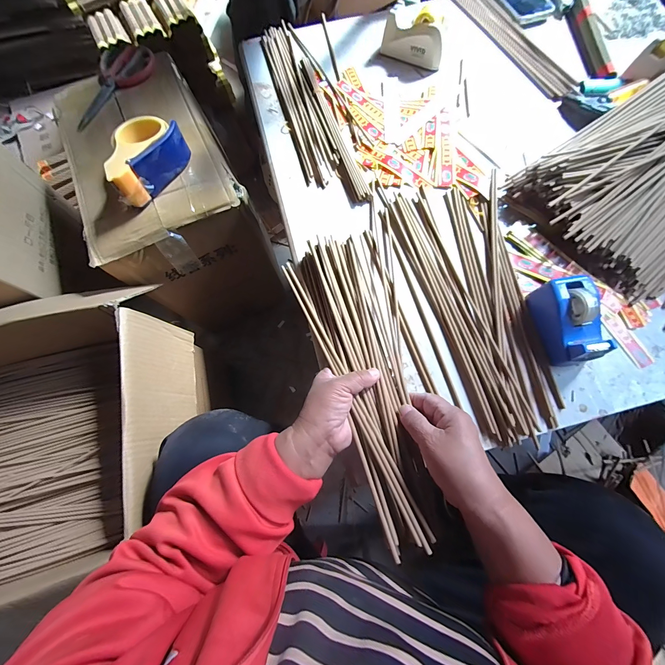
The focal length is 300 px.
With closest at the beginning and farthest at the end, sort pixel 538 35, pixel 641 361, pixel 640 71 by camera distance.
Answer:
pixel 641 361, pixel 640 71, pixel 538 35

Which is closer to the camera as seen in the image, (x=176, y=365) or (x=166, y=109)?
(x=176, y=365)

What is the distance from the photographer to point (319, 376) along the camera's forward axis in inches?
13.58

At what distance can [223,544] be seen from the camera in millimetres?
272

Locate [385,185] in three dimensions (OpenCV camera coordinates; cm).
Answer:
(8.2, -22.7, 45.7)

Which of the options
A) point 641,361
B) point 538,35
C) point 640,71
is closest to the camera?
point 641,361

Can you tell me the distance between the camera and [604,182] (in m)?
0.386

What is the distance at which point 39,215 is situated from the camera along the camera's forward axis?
2.101 feet

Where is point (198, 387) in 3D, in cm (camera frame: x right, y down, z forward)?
(-27.8, 11.4, 61.5)

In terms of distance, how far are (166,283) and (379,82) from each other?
545 millimetres

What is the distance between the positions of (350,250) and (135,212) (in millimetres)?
382

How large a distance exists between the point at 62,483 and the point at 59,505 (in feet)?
0.106

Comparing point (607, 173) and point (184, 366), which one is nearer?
point (607, 173)

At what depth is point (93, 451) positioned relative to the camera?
1.657 ft

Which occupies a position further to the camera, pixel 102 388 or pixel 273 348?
pixel 273 348

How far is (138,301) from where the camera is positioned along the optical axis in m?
0.755

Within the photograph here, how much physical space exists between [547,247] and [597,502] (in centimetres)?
32.5

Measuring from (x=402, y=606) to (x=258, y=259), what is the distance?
2.028 feet

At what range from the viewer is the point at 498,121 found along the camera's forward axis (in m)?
0.491

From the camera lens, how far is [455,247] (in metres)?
0.425

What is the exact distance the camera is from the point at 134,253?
19.72 inches

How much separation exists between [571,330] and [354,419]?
0.276 m

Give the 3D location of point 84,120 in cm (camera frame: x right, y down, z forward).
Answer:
(-46.6, -39.9, 55.7)
